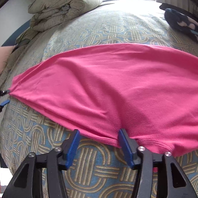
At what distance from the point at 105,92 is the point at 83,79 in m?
0.049

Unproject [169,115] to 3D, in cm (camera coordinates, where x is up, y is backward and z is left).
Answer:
(-2.0, -10.1, -9.7)

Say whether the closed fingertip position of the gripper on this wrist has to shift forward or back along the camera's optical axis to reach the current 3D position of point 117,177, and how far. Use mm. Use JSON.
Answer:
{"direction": "back", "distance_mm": 37}

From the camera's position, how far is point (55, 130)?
5.67 inches

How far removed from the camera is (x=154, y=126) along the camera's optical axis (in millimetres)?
100

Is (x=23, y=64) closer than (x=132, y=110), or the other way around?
(x=132, y=110)

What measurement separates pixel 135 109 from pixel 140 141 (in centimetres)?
4.0

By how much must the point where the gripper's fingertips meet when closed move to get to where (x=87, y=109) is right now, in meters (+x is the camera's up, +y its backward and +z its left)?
(0.031, -0.009, 0.019)

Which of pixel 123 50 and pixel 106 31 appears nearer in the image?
pixel 123 50

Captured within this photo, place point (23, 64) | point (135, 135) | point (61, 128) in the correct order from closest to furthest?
point (135, 135) → point (61, 128) → point (23, 64)

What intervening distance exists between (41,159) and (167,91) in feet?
0.591

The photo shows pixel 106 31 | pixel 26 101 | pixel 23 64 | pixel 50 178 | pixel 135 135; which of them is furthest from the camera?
pixel 23 64

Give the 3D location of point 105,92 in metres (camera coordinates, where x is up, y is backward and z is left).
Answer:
(0.010, -0.137, -0.009)

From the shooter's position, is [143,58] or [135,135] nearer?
[135,135]

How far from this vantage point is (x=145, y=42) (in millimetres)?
171

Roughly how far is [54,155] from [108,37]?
263mm

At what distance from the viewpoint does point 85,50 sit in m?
0.193

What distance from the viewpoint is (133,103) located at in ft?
0.380

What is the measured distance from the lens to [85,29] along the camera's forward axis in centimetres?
27.4

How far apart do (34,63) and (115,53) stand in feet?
0.979

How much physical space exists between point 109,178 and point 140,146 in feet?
0.221

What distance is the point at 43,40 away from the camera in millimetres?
377

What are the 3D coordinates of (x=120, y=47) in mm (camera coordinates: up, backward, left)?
(106, -169, -44)

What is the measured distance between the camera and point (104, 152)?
11.0 centimetres

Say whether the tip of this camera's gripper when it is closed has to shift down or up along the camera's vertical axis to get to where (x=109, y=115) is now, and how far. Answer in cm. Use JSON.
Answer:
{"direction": "up", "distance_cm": 2.5}

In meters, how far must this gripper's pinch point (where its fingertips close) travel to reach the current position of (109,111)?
0.032

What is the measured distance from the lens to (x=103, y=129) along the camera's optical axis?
0.391 feet
